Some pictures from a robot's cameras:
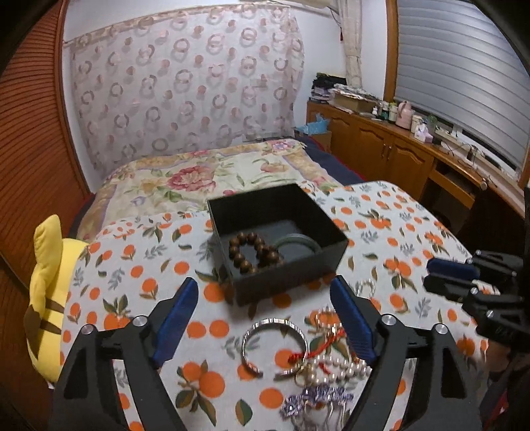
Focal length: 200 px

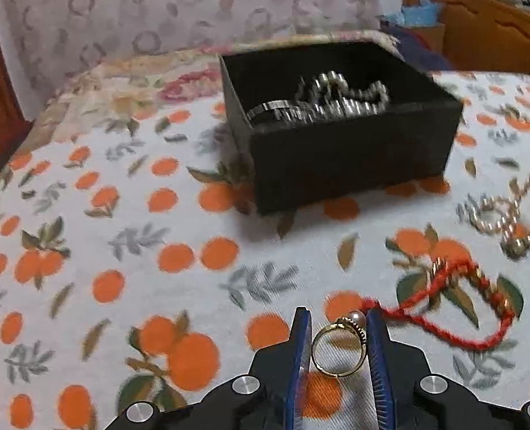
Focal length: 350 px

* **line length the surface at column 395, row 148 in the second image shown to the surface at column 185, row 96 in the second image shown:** 92.2 cm
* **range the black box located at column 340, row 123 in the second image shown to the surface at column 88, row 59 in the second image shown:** 208.3 cm
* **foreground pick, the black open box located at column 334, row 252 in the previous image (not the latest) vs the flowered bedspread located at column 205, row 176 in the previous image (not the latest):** the black open box
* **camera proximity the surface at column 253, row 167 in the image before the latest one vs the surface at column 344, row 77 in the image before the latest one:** the surface at column 253, row 167 in the image before the latest one
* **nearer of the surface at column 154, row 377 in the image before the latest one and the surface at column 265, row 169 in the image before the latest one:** the surface at column 154, row 377 in the image before the latest one
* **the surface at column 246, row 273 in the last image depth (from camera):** 17.3 cm
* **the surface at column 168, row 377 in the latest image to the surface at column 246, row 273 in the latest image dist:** 6.4 cm
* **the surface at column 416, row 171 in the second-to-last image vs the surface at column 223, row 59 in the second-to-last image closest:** the surface at column 416, row 171 in the second-to-last image
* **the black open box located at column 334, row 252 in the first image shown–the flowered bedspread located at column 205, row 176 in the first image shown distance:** 93.5 cm
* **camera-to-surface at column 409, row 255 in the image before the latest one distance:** 25.7 cm
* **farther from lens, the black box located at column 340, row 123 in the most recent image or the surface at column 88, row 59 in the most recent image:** the surface at column 88, row 59 in the most recent image
